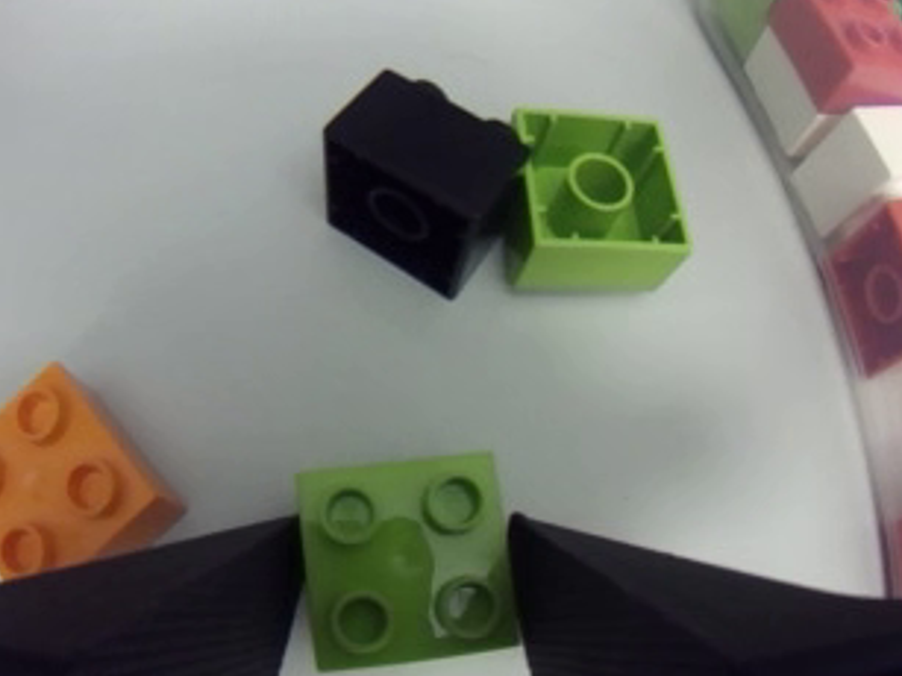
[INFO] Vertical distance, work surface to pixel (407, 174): 3.1 centimeters
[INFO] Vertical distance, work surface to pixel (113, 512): 1.9 centimeters
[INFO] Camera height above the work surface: 12.1 centimeters
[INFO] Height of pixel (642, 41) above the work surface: 0.0 centimeters
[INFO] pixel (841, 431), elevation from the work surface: 0.0 centimeters
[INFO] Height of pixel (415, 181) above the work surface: 3.1 centimeters
